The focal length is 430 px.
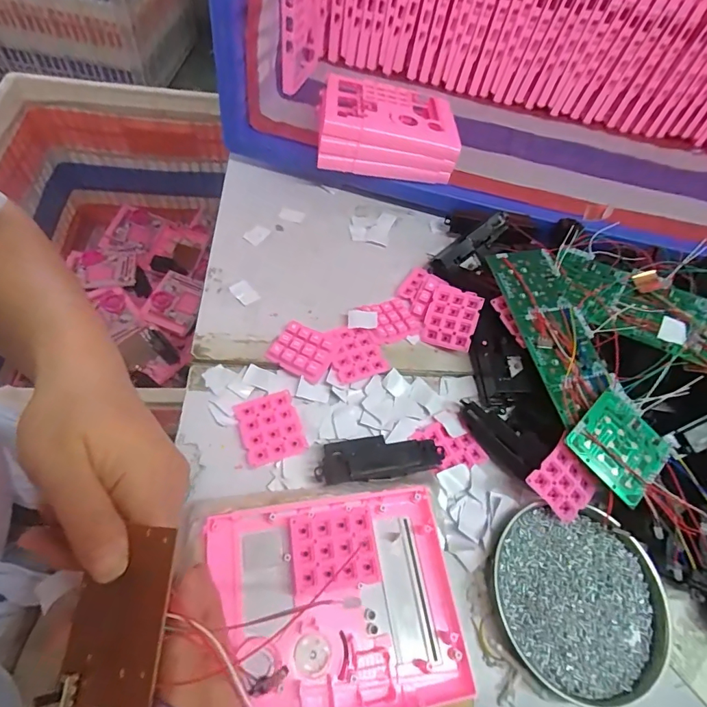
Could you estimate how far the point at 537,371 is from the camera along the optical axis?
39.1 cm

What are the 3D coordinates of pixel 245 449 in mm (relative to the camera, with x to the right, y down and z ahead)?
(-91, 80, 362)

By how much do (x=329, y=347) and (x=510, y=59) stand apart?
0.550 metres

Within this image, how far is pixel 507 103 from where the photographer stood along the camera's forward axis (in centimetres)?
67.4

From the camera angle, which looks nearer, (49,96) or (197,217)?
(49,96)

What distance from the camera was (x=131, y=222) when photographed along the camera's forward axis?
1250 mm

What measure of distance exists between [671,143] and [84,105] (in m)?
1.237

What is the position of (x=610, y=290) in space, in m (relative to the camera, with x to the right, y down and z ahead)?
(0.256, -0.062, 0.427)

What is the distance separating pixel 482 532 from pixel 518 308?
0.207 metres

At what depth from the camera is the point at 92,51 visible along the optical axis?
1.521 meters

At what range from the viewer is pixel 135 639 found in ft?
0.552

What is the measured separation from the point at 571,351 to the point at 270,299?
297 millimetres

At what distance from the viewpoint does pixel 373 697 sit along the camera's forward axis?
0.881 ft

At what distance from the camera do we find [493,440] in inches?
15.26

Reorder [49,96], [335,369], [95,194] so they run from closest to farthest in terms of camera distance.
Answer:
[335,369], [49,96], [95,194]

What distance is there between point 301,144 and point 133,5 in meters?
1.436

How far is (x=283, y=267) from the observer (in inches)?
18.70

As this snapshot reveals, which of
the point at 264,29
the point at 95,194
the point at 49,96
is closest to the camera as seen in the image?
the point at 264,29

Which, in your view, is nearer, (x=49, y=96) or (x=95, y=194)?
(x=49, y=96)

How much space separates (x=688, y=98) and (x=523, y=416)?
0.586 m

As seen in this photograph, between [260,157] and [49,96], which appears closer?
[260,157]

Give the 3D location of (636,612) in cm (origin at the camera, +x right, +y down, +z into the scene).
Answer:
(21.7, 19.9, 33.0)

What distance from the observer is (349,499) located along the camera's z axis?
32.3cm
